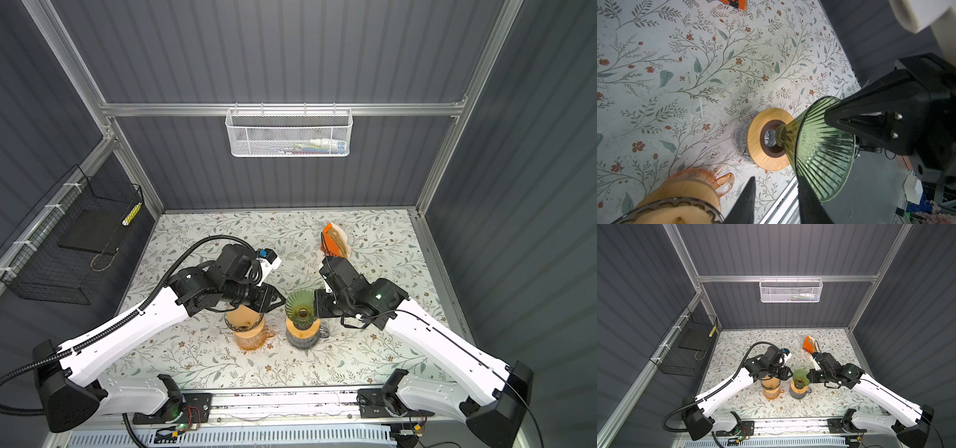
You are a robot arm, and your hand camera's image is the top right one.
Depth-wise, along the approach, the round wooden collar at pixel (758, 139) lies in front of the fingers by 4.0 inches.
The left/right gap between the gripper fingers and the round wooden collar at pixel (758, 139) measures 1.1 inches to the left.
